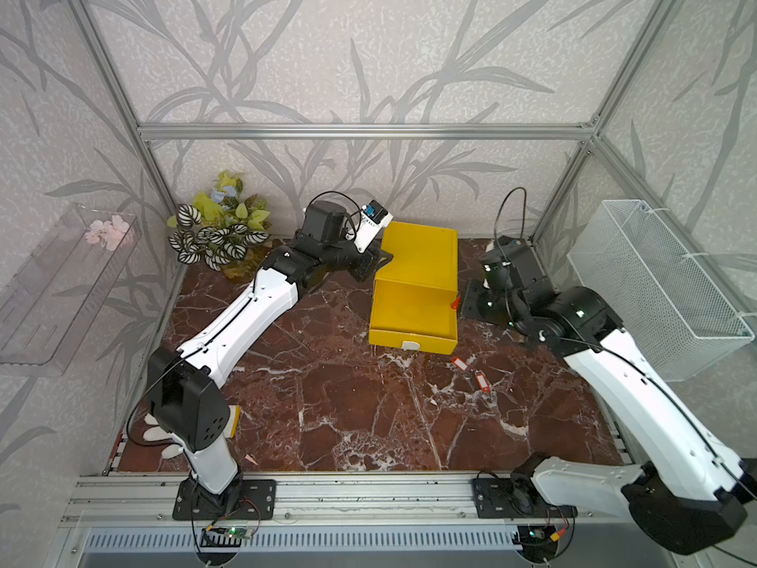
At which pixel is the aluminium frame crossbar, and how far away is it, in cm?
(147, 133), 95.2 cm
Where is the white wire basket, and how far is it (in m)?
(690, 328), 0.589 m
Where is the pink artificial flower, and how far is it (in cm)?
(111, 233), 78.2 cm
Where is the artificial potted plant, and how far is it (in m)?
(224, 230), 0.874 m
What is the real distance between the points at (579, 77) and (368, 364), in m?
0.870
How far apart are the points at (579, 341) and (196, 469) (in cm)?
57.5
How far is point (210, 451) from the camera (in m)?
0.554
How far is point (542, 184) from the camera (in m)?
1.118
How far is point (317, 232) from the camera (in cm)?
59.6
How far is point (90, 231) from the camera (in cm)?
78.0
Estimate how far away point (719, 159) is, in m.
0.670
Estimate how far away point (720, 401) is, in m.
0.668
